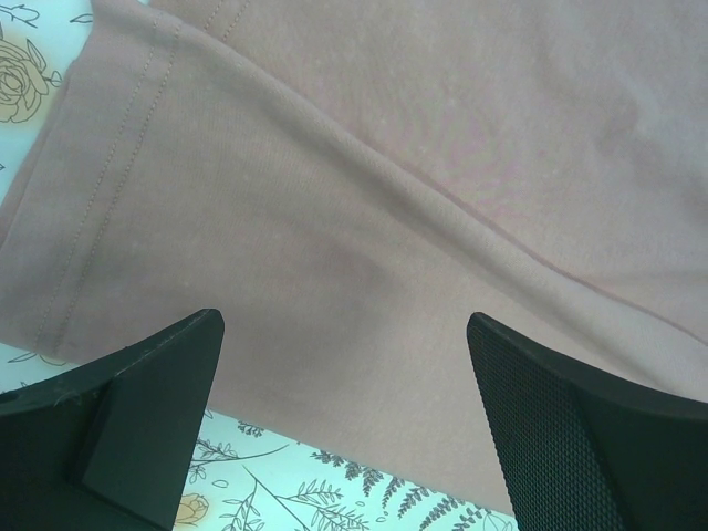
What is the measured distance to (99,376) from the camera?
0.087m

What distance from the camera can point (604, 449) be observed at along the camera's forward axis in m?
0.070

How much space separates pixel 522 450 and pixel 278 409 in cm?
11.9

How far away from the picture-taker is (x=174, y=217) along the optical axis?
0.164 m

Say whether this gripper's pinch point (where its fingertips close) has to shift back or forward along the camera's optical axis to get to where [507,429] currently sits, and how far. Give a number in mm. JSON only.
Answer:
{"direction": "back", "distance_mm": 37}

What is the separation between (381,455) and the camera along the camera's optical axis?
0.702 feet

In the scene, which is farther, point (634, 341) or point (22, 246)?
point (634, 341)

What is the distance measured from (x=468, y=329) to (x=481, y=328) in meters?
0.015

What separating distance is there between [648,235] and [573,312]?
0.175 ft

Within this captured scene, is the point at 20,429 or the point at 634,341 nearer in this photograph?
the point at 20,429

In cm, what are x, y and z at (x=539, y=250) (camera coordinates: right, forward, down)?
(9.1, 20.2, -0.9)

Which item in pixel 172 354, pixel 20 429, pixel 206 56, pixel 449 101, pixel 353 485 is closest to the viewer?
pixel 20 429

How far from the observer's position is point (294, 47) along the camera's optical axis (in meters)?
0.156

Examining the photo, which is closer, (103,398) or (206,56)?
(103,398)

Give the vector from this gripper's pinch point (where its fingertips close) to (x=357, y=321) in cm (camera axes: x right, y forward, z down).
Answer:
(0.7, 4.3, 0.5)

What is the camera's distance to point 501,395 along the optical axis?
0.382 ft

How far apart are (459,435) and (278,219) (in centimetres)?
14.3

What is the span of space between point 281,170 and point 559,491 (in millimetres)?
135

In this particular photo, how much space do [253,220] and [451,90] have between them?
0.312 feet

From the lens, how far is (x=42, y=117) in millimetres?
147

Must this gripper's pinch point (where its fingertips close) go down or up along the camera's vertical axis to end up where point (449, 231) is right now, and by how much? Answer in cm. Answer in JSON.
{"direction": "up", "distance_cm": 3.5}

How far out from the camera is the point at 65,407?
0.069 metres

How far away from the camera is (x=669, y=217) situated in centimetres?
21.3

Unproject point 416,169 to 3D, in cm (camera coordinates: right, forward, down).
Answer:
(2.9, 17.9, -4.1)

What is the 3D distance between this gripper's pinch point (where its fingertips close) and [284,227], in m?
0.049

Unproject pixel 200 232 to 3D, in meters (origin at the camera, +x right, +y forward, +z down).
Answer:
(-0.056, 0.168, -0.014)

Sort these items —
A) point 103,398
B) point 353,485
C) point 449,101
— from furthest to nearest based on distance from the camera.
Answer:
point 353,485, point 449,101, point 103,398
